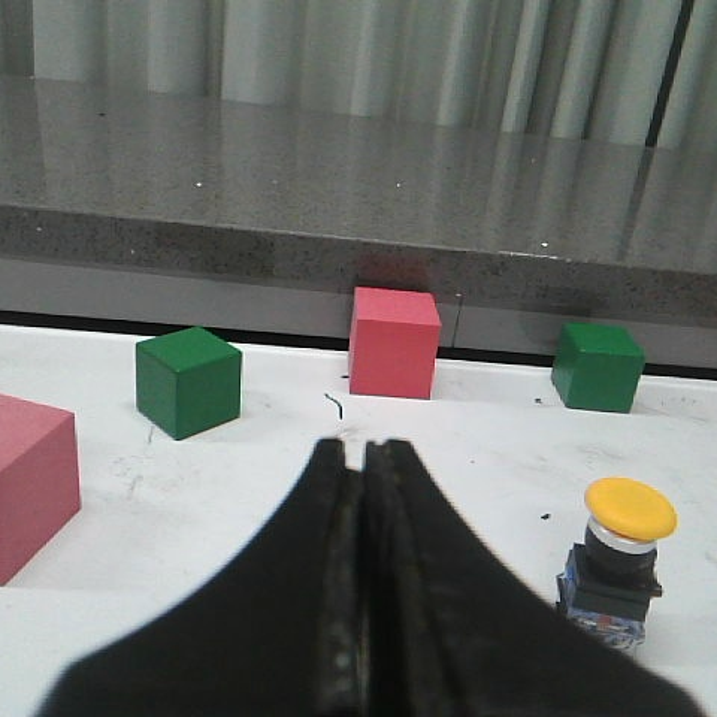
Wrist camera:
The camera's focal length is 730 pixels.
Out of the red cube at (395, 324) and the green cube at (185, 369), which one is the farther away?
the red cube
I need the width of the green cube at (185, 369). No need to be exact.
64 millimetres
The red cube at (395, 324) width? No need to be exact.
62 millimetres
